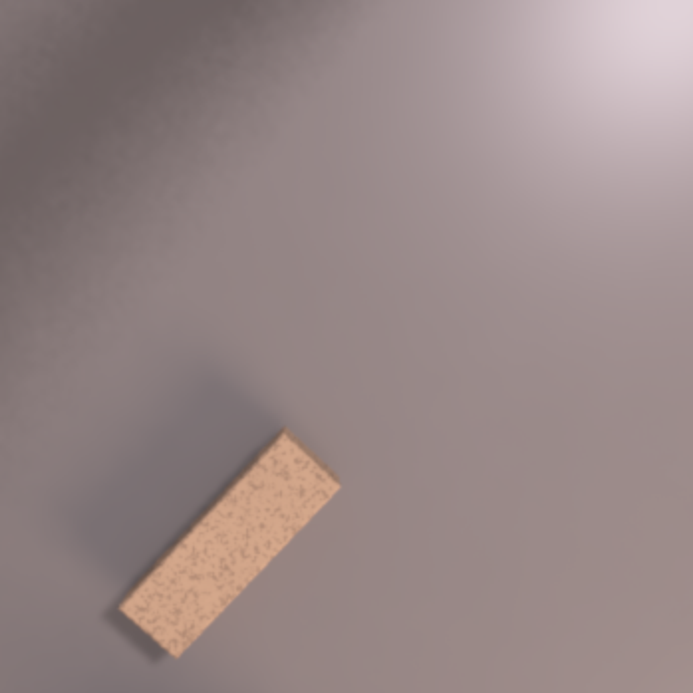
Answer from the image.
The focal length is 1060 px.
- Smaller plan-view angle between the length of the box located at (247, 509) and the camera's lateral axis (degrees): 46 deg
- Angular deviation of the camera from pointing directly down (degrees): 3 deg
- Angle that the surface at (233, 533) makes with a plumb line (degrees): 90 deg
